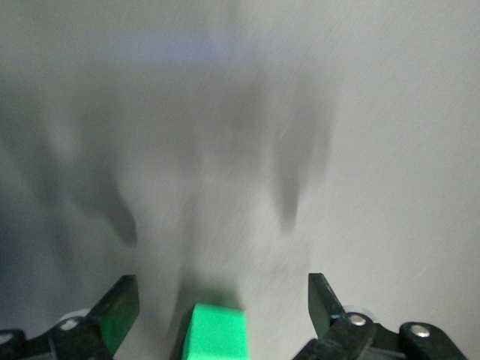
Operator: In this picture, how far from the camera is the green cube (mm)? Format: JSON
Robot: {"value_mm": 181}
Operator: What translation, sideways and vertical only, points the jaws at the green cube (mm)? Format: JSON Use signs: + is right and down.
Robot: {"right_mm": -5, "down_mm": 31}
